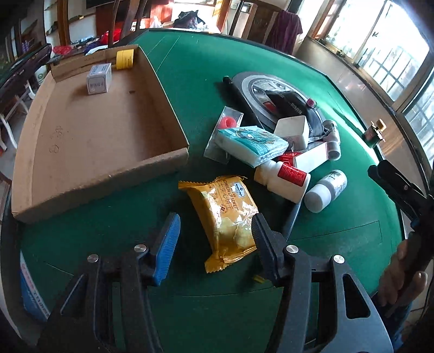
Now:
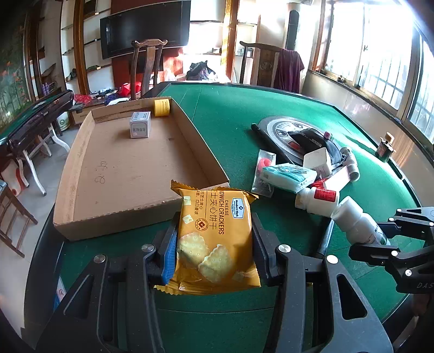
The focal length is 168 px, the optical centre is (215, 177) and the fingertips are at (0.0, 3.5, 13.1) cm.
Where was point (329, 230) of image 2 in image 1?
[291, 216]
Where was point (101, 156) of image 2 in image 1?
[57, 120]
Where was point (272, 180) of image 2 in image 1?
[226, 146]
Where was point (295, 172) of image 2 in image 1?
[258, 141]
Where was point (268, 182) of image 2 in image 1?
[222, 148]
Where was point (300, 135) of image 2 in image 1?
[278, 97]
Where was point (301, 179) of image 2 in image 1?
[262, 152]
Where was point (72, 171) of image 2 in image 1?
[28, 143]
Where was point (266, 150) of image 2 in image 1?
[233, 108]
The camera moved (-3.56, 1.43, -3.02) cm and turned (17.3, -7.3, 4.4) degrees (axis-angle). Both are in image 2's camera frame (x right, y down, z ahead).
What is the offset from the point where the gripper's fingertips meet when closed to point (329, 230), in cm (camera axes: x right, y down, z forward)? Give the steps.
Same point in image 1: (291, 216)
Lens distortion: too large to triangulate
Estimated depth: about 16.4 cm
Right of the camera: about 14.1 cm
Down from the camera: about 6.5 cm
Offset = (right, down, depth) - fingertips = (14.1, 6.5, 16.4) - (0.0, 3.5, 13.1) = (14.1, 3.0, 3.3) cm
Would closing now pinch that exact spot? no
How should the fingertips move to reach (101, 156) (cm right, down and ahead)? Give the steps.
Same point in image 1: (57, 120)
Lens distortion: too large to triangulate
Estimated depth: about 23.3 cm
Right of the camera: about -19.1 cm
Down from the camera: about -3.6 cm
Offset = (right, down, depth) - fingertips = (-19.1, -3.6, 23.3) - (0.0, 3.5, 13.1) = (-19.1, -7.1, 10.2) cm
Would closing now pinch that exact spot? no
